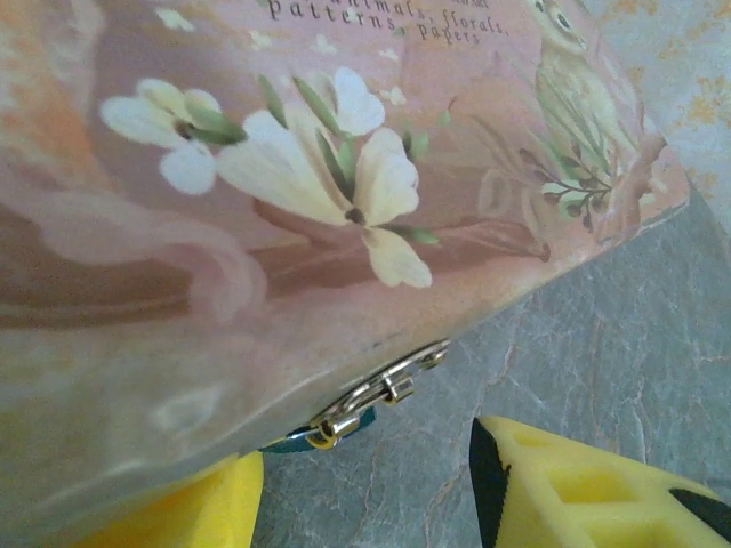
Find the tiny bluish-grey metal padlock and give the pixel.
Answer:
[322, 434]

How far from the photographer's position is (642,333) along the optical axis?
0.849ft

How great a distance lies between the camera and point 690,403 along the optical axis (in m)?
0.26

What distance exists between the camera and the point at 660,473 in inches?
2.63

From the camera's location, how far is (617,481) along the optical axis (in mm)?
65

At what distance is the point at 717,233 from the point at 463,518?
41.5cm

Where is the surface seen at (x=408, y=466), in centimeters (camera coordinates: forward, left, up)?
(14.2, -1.5, -6.1)

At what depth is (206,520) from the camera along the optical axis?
61 millimetres

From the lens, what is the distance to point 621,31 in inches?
19.14

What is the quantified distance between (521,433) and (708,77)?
554mm

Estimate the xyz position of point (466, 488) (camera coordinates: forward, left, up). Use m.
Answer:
(0.151, -0.036, -0.072)

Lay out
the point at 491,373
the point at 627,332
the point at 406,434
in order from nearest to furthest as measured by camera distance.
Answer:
the point at 406,434
the point at 491,373
the point at 627,332

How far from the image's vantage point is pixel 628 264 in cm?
28.3

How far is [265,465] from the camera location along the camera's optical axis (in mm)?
118

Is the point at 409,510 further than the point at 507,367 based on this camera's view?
No

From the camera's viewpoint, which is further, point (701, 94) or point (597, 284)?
point (701, 94)

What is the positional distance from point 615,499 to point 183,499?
6.2 cm

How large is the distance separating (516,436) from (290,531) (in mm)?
71
